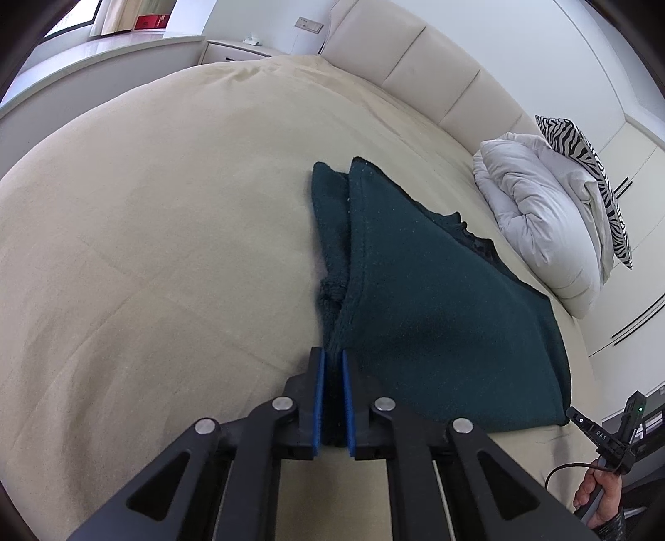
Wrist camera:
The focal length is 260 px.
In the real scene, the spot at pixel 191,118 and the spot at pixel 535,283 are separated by 26.5 inches, point to point.
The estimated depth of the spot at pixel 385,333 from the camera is 5.5 inches.
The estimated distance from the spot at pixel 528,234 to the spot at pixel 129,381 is 27.8 inches.
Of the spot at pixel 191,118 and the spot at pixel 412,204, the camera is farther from the spot at pixel 412,204.
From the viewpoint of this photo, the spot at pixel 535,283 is 17.8 inches away.
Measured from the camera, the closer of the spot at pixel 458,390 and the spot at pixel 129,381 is the spot at pixel 129,381.
